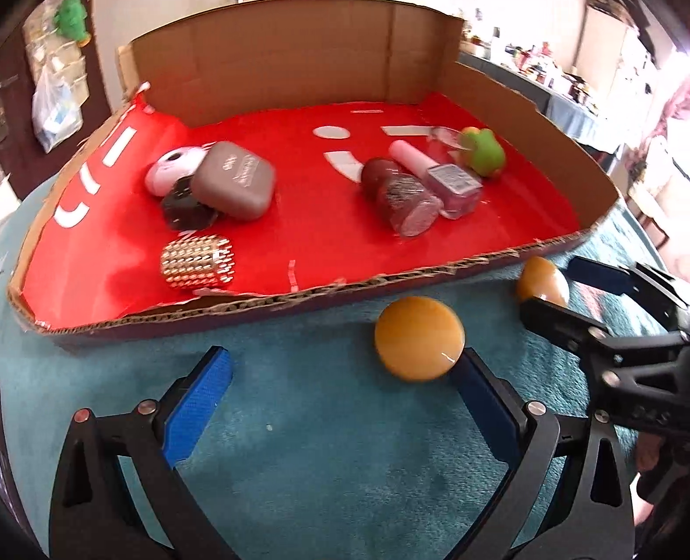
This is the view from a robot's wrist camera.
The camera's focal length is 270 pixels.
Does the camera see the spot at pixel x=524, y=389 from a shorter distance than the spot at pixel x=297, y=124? yes
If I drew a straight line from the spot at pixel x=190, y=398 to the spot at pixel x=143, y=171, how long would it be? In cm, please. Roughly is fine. approx. 19 centimeters
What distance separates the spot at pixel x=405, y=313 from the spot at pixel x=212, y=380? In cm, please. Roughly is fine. approx. 8 centimeters
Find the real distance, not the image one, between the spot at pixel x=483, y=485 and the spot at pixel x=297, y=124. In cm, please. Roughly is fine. approx. 31 centimeters
